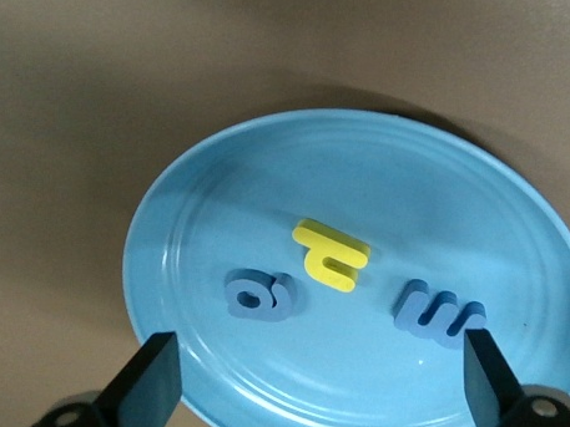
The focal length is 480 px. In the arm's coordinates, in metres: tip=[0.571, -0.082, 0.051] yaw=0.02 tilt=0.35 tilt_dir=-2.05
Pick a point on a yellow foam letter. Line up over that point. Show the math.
Yellow foam letter: pixel (336, 255)
Going straight down, the gripper lands at: (344, 263)
Offset right in the picture ~ -0.004 m
Offset up in the picture ~ 0.004 m
Picture right, in the arm's axes = (cos(yaw), sin(yaw)) = (cos(0.02), sin(0.02)) = (1.000, 0.020)
Picture up, in the arm's axes = (-sin(yaw), cos(yaw)) = (-0.020, 1.000)
Move = offset right * picture right + offset up * picture up = -0.004 * (1.000, 0.020) + 0.004 * (-0.020, 1.000) = (-0.004, 0.004) m
Target = tip + move = (0.571, -0.082) + (-0.004, 0.004) = (0.567, -0.078) m
Distance to move = sqrt((-0.004)**2 + 0.004**2) = 0.006 m
Already lined up (within 0.02 m)? 0.006 < 0.02, so yes
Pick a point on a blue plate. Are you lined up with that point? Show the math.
Blue plate: pixel (322, 382)
Going straight down, the gripper lands at: (344, 263)
Offset right in the picture ~ -0.015 m
Offset up in the picture ~ -0.079 m
Picture right, in the arm's axes = (cos(yaw), sin(yaw)) = (cos(0.02), sin(0.02)) = (1.000, 0.020)
Picture up, in the arm's axes = (-sin(yaw), cos(yaw)) = (-0.020, 1.000)
Move = offset right * picture right + offset up * picture up = -0.015 * (1.000, 0.020) + (-0.079) * (-0.020, 1.000) = (-0.013, -0.079) m
Target = tip + move = (0.571, -0.082) + (-0.013, -0.079) = (0.558, -0.161) m
Distance to move = sqrt((-0.013)**2 + (-0.079)**2) = 0.080 m
Lined up (within 0.02 m)? 0.080 >= 0.02, so no
